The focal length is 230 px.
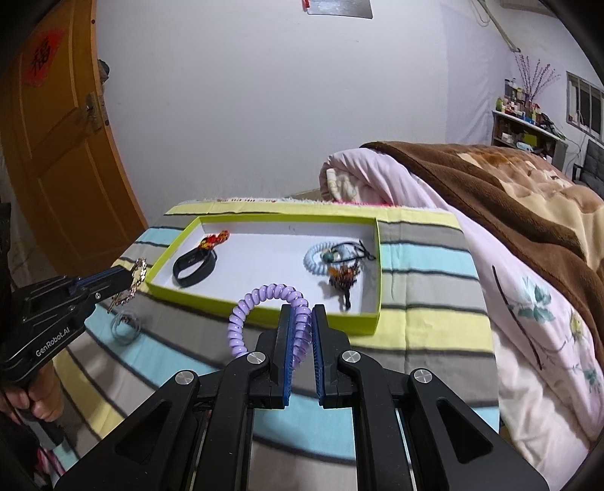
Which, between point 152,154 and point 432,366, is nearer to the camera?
point 432,366

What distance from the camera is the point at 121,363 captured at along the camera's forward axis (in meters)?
0.190

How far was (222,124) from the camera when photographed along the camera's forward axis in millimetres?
1026

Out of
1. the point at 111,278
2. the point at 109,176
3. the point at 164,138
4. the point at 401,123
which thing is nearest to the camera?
the point at 111,278

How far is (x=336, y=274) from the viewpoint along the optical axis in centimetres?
23.3

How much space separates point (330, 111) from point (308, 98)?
0.486 ft

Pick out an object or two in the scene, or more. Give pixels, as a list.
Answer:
- purple coil bracelet (261,298)

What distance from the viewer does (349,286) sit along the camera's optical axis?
0.759ft

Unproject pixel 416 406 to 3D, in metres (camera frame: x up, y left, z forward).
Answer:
(-0.044, -0.033, 0.050)

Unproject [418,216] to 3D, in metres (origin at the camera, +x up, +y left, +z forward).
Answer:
(0.058, -0.184, 0.328)

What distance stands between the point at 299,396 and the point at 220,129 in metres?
1.237

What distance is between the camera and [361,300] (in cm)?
23.0

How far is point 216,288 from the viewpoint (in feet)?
0.883

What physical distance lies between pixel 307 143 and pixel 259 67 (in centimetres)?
51.4

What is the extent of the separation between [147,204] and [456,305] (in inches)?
59.51

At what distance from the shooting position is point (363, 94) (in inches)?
42.02

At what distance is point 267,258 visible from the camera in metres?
0.301
